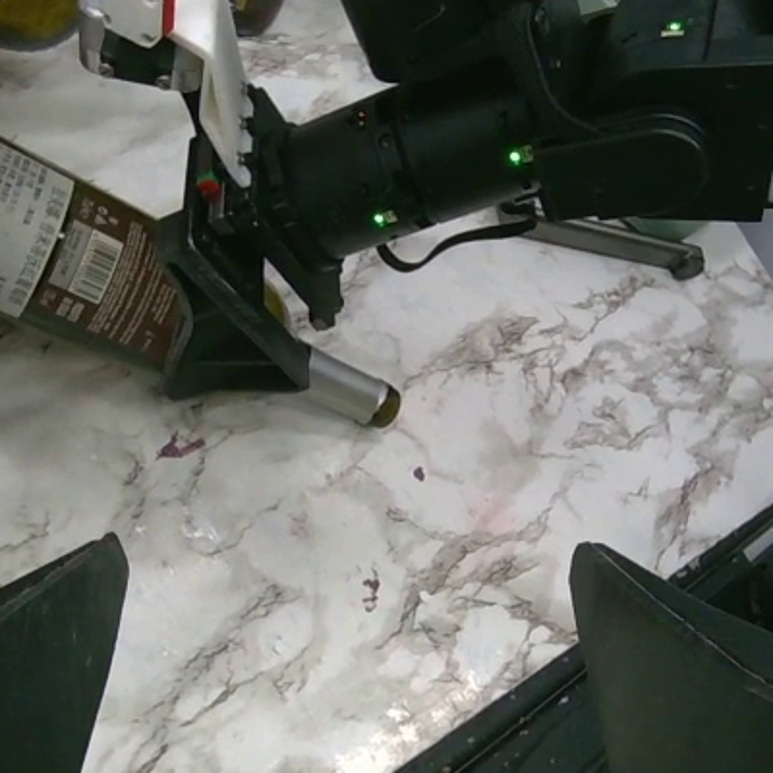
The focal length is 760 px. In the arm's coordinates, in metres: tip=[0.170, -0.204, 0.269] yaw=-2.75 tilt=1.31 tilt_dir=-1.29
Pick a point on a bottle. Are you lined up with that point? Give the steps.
Bottle: at (24, 20)
Where the gripper would land if lowered straight down: (157, 700)
Error right in the image ≈ -0.117 m
Error up in the image ≈ 0.318 m
Image right, in the arm's axes = (cos(yaw), sin(yaw)) = (cos(-2.75), sin(-2.75)) = (-0.924, -0.382)
Image up, in the arm's axes = (-sin(yaw), cos(yaw)) = (0.382, -0.924)
Move = error right · image right + error up · image up = -0.117 · (-0.924, -0.382) + 0.318 · (0.382, -0.924) = (0.230, -0.249) m
New position = tip + move = (0.170, -0.204) + (0.230, -0.249) = (0.400, -0.453) m
Length of the move = √(0.230² + (-0.249)²) = 0.339 m
Lined up (within 0.02 m)? 0.339 ≥ 0.02, so no
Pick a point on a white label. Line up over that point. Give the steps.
White label: at (16, 194)
Where the gripper would land if lowered straight down: (157, 700)
Error right in the image ≈ -0.096 m
Error up in the image ≈ 0.185 m
Image right, in the arm's axes = (cos(yaw), sin(yaw)) = (cos(-2.75), sin(-2.75)) = (-0.924, -0.382)
Image up, in the arm's axes = (-sin(yaw), cos(yaw)) = (0.382, -0.924)
Move = error right · image right + error up · image up = -0.096 · (-0.924, -0.382) + 0.185 · (0.382, -0.924) = (0.159, -0.134) m
New position = tip + move = (0.170, -0.204) + (0.159, -0.134) = (0.329, -0.338) m
Length of the move = √(0.159² + (-0.134)²) = 0.208 m
Lined up before moving (within 0.02 m)? 0.208 ≥ 0.02, so no
